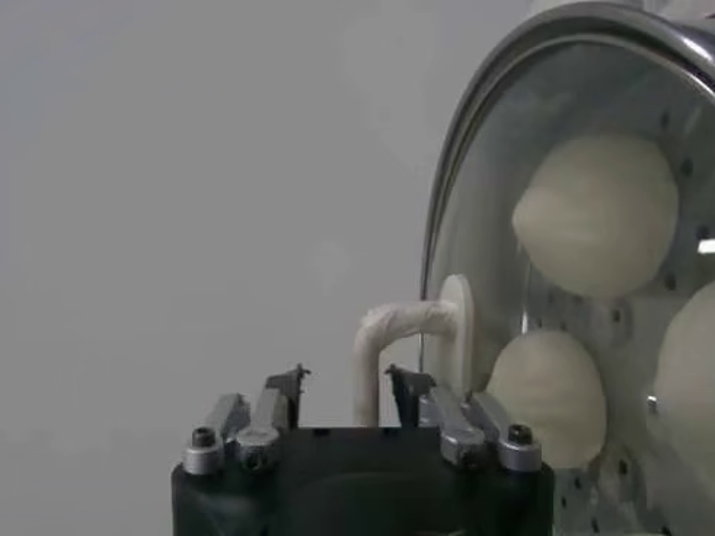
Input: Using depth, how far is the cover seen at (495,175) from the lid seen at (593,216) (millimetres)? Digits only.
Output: 66
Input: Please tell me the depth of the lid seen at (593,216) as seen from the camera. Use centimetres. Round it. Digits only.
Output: 20
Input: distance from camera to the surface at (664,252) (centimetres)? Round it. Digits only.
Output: 20
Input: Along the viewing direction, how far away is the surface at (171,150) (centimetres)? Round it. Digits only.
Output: 53
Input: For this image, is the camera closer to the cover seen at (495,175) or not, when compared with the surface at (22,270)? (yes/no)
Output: Yes
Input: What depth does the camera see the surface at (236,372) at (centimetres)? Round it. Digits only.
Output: 54
